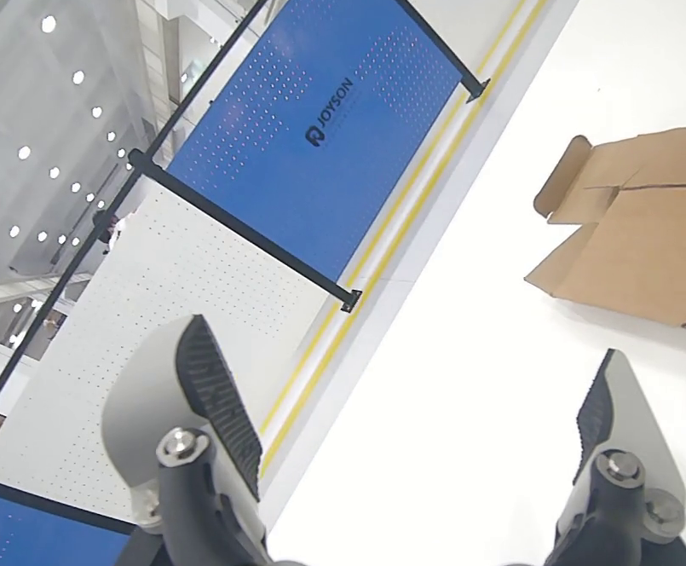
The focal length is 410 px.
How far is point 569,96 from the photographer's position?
1.344ft

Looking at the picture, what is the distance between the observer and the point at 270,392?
2.116m

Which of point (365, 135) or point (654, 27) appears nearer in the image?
point (654, 27)

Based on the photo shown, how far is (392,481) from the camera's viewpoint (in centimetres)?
30.1

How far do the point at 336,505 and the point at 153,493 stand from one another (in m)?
0.296

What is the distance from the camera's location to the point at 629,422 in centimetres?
8.6

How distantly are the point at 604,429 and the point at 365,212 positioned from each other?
7.377 ft

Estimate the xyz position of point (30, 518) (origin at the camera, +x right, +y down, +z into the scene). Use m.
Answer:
(-1.265, 0.940, 1.628)

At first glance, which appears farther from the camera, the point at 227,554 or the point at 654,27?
the point at 654,27

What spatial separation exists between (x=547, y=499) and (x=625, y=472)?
0.507 feet

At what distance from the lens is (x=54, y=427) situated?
1.694 m

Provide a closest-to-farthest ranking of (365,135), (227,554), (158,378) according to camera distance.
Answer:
(227,554)
(158,378)
(365,135)

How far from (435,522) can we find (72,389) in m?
1.902

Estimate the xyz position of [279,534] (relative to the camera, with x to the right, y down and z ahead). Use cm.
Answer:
(-6.4, 24.8, 38.4)

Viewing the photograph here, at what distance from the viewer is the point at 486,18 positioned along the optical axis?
259.6 cm

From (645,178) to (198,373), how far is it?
0.268 m

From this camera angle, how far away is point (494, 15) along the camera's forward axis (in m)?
2.617

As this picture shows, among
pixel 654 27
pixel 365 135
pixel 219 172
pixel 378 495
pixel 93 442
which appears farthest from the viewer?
pixel 365 135

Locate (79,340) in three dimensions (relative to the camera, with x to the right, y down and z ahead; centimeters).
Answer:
(-106.7, 23.6, 174.6)

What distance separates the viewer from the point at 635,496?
66 millimetres

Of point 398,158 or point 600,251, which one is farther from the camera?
point 398,158

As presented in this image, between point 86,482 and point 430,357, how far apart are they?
1966 mm

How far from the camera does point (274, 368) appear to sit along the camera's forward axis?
6.934 feet
